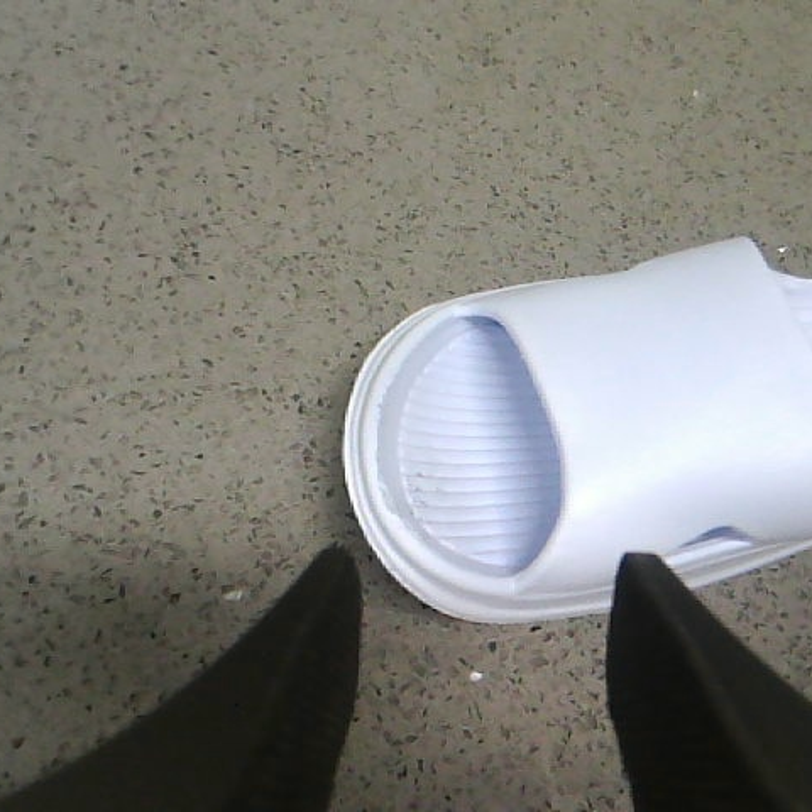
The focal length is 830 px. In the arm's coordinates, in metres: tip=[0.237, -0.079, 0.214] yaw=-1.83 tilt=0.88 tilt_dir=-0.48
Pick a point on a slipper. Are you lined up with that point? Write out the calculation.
Slipper: pixel (707, 410)
Spot straight below the gripper: (361, 698)
Error right in the picture ≈ 0.075 m
Error up in the picture ≈ 0.068 m
Picture right, in the arm's axes = (cos(yaw), sin(yaw)) = (cos(-1.83), sin(-1.83)) = (-0.256, -0.967)
Picture up, in the arm's axes = (-sin(yaw), cos(yaw)) = (0.967, -0.256)
Move = error right × picture right + error up × picture up = 0.075 × (-0.256, -0.967) + 0.068 × (0.967, -0.256) = (0.047, -0.090) m
Goal = tip + move = (0.237, -0.079) + (0.047, -0.090) = (0.284, -0.169) m
Length of the move = √(0.047² + (-0.090)²) = 0.102 m
Lined up (within 0.02 m)? 0.102 ≥ 0.02, so no
